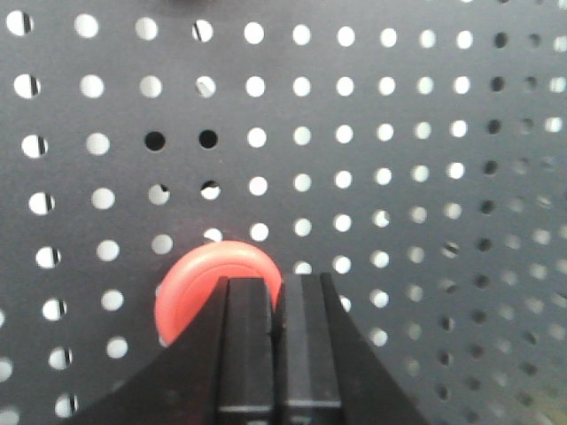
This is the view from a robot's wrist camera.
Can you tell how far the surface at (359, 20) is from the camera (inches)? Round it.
6 inches
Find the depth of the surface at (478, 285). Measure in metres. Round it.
0.19 metres
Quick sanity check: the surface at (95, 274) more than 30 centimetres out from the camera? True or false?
false
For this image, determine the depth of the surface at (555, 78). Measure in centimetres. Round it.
19 centimetres
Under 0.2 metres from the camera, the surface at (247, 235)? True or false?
true
